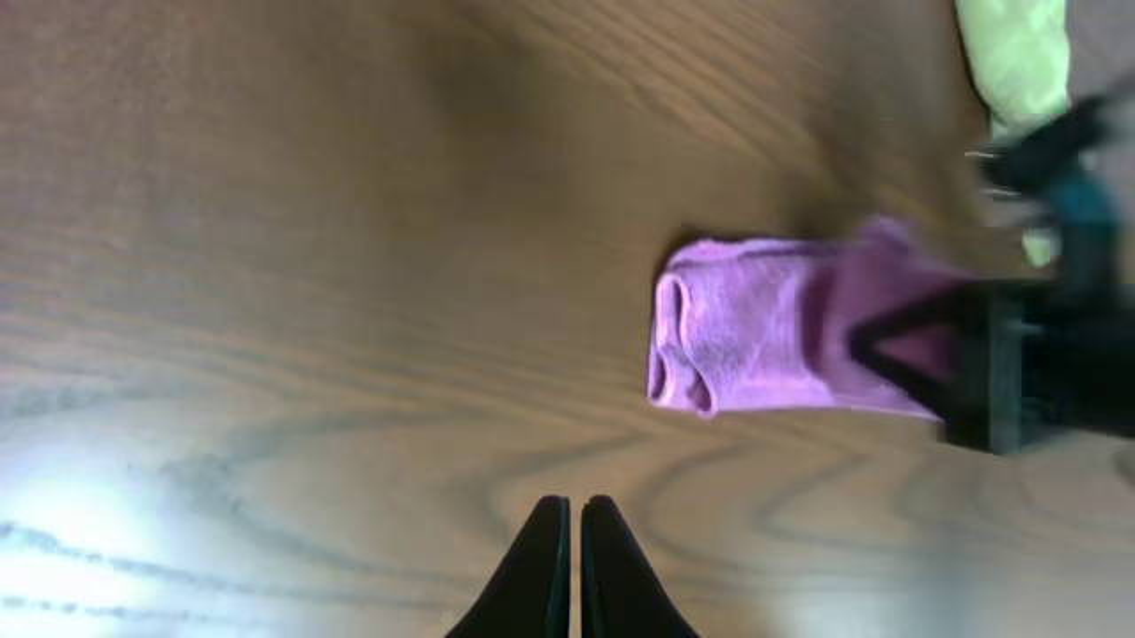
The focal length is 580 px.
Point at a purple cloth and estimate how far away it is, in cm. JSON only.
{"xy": [763, 300], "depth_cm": 34.8}
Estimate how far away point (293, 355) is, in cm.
24.0
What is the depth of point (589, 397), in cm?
30.6
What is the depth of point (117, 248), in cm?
21.2
